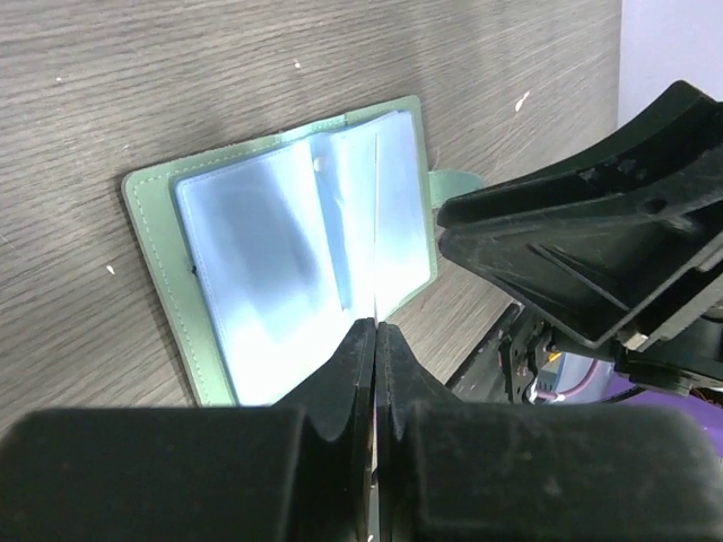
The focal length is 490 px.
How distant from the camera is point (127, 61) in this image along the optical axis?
0.145 metres

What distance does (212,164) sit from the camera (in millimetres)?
169

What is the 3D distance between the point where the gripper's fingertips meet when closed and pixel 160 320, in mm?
71

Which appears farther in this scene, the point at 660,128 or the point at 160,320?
the point at 660,128

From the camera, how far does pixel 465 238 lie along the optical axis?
0.199 m

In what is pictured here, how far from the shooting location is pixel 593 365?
58.0 cm

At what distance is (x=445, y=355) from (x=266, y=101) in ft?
0.670

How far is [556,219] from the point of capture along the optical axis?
0.188 m

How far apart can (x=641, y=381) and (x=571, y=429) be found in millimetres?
405

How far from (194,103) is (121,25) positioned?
2.9cm

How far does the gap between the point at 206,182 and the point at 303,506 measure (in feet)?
0.469

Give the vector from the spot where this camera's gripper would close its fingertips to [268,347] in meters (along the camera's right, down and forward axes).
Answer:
(-0.041, 0.012, 0.049)

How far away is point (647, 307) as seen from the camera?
0.206 meters

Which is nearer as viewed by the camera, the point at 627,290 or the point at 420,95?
the point at 627,290

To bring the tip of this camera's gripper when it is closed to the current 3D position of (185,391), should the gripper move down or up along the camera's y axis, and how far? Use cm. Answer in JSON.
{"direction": "down", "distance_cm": 2.4}

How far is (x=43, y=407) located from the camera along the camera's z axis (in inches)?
5.55

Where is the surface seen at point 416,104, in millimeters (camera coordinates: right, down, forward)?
(29, -87, 255)

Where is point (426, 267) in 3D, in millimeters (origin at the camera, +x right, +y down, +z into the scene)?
(38, -2, 279)

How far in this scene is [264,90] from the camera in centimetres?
18.4

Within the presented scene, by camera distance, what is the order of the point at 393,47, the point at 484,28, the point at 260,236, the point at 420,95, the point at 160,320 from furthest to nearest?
the point at 484,28, the point at 420,95, the point at 393,47, the point at 260,236, the point at 160,320

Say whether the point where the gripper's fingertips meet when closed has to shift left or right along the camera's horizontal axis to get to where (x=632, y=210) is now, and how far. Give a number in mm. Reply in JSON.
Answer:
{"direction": "right", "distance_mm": 97}

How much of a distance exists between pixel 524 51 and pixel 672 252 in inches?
8.99

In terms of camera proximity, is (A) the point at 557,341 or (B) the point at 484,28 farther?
(A) the point at 557,341

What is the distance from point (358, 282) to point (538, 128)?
0.244 metres

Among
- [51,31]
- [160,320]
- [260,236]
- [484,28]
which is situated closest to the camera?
[51,31]

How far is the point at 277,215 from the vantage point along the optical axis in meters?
0.190

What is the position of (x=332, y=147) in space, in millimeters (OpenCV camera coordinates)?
(-12, -52, 207)
